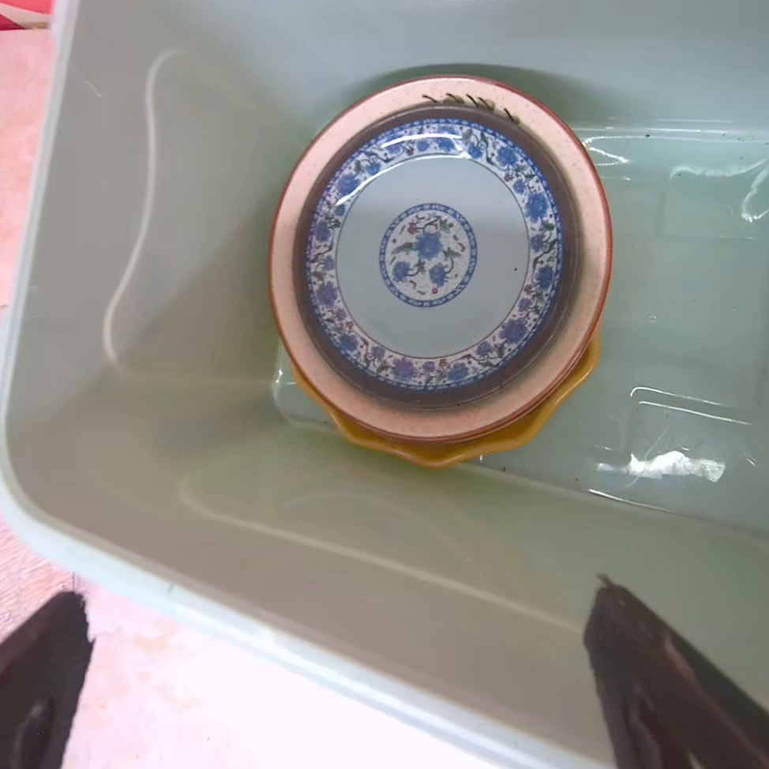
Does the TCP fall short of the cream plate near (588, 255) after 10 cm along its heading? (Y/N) Y.
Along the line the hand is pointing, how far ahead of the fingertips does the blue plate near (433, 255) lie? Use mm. 215 mm.
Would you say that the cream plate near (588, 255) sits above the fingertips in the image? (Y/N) Y.
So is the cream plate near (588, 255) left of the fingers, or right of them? Right.
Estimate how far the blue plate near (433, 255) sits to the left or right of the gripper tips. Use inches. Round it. 2 in to the right.
